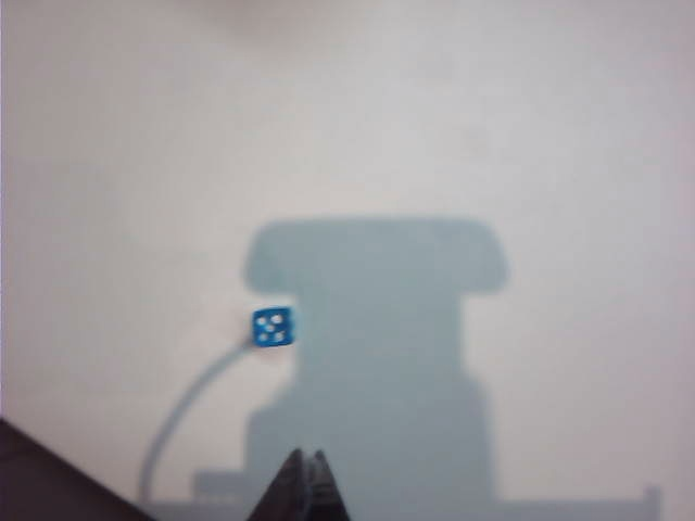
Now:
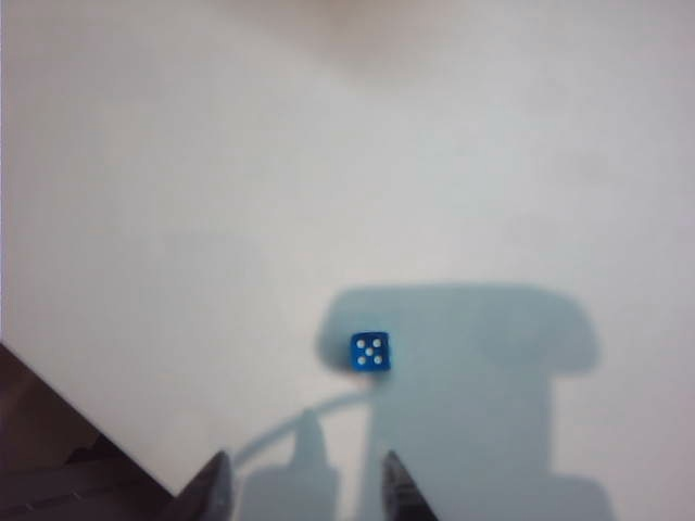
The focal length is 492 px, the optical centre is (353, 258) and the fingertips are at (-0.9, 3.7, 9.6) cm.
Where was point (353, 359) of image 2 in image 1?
[255, 336]
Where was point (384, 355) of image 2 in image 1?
[287, 330]
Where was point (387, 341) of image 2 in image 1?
[289, 316]
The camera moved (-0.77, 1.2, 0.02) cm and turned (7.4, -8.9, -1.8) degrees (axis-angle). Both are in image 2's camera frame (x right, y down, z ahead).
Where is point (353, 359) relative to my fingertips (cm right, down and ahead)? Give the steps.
Match in image 1: (255, 336)
Lens distortion: small
Corrected for the turn = (255, 336) rotated by (-7.4, 8.9, 1.8) degrees = (328, 399)
Shift in y = 399 - 359 = 40 px
Pixels from centre = 399 - 258 = 141 px
Depth = (focal length × move down - pixels from centre × move ahead) / shift = (492 × 1.2 - 141 × 0.02) / 40 = (590.4 - 2.82) / 40 = 587.58 / 40 = 14.7 cm
Right of the camera = (x - centre x) × depth / focal length = (353 - 353) × 14.7 / 492 = 0.0 cm
Down from the camera = (y - centre y) × depth / focal length = (359 - 258) × 14.7 / 492 = 3.0 cm
Offset = (right, down, depth) - fingertips = (0.0, 3.0, 14.7) - (-0.9, 3.7, 9.6) = (0.9, -0.7, 5.1) cm
Between the fingers? no
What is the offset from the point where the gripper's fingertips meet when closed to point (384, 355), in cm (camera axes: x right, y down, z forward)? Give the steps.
Match in image 1: (287, 330)
Lens distortion: small
Corrected for the turn = (287, 330) rotated by (-7.4, 8.9, 1.8) degrees = (360, 395)
Shift in y = 395 - 355 = 40 px
Pixels from centre = 395 - 258 = 137 px
Depth = (focal length × move down - pixels from centre × move ahead) / shift = (492 × 1.2 - 137 × 0.02) / 40 = (590.4 - 2.74) / 40 = 587.66 / 40 = 14.7 cm
Right of the camera = (x - centre x) × depth / focal length = (384 - 353) × 14.7 / 492 = 0.9 cm
Down from the camera = (y - centre y) × depth / focal length = (355 - 258) × 14.7 / 492 = 2.9 cm
Offset = (right, down, depth) - fingertips = (0.9, 2.9, 14.7) - (-0.9, 3.7, 9.6) = (1.8, -0.8, 5.1) cm
Between the fingers? no
